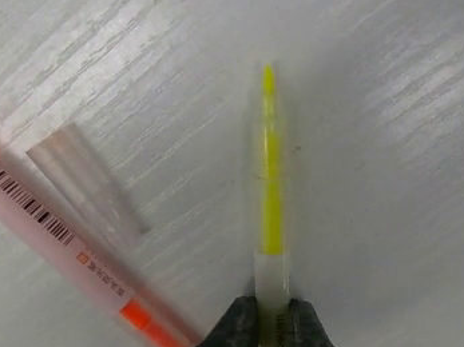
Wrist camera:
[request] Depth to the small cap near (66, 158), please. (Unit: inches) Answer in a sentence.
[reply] The camera sees the small cap near (66, 158) at a depth of 5.1 in.
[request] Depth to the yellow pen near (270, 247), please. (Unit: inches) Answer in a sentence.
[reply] The camera sees the yellow pen near (270, 247) at a depth of 5.6 in.
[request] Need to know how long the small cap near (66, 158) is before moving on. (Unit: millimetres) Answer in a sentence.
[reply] The true length of the small cap near (66, 158), not its pixel size, is 34 mm.
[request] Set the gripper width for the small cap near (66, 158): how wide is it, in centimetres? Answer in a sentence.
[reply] The physical width of the small cap near (66, 158) comes out to 1.2 cm.
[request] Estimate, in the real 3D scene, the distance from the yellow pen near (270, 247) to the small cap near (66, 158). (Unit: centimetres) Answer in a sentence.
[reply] In the real scene, the yellow pen near (270, 247) and the small cap near (66, 158) are separated by 5.6 cm, point to point.
